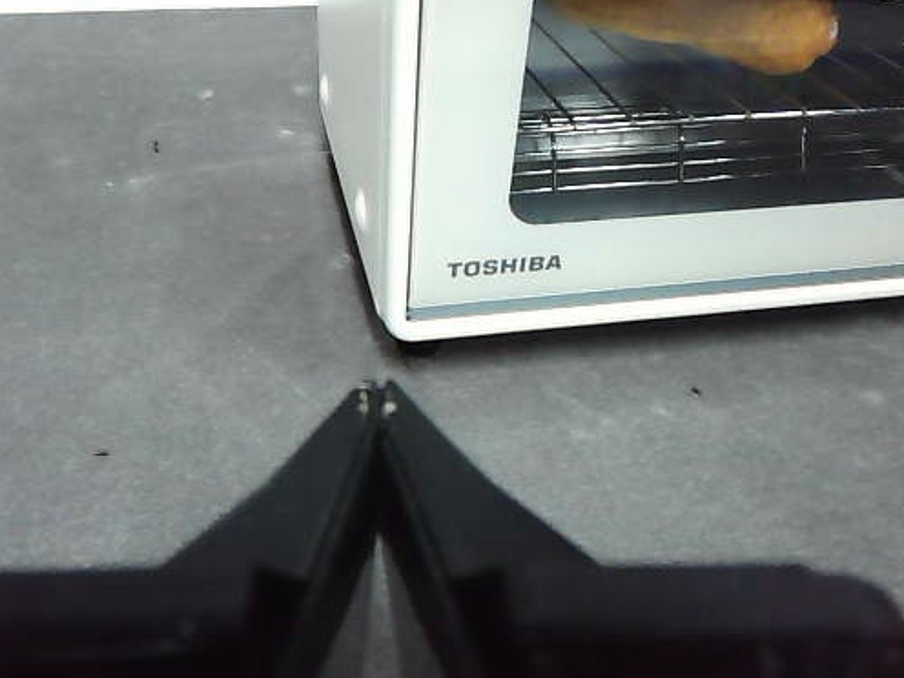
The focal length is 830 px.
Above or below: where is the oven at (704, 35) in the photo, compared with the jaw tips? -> The oven at (704, 35) appears above the jaw tips in the photo.
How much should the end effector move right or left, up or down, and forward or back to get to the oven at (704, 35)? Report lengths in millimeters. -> To get to the oven at (704, 35): 123 millimetres to the right, 34 millimetres up and 218 millimetres forward.
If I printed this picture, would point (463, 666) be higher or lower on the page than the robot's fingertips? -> In the picture, point (463, 666) appears lower than the robot's fingertips.
